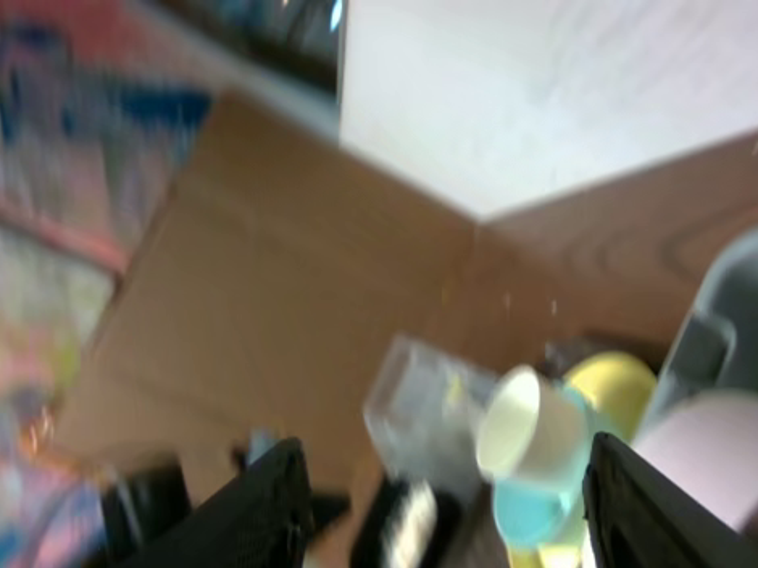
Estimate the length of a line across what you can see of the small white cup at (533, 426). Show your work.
Real size ≈ 6.9 cm
Opposite edges: (524, 487), (542, 378)
Size in the image = √((542 - 524)² + (487 - 378)²) = 110 px
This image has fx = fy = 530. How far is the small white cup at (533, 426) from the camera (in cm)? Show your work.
Distance = focal length · real size / size in the image = 530 · 6.9 / 110 = 33.2 cm
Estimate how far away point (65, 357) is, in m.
1.044
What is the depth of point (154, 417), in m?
1.046
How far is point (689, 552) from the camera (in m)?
0.060
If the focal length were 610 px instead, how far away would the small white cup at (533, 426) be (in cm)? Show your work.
Distance = focal length · real size / size in the image = 610 · 6.9 / 110 = 38.3 cm
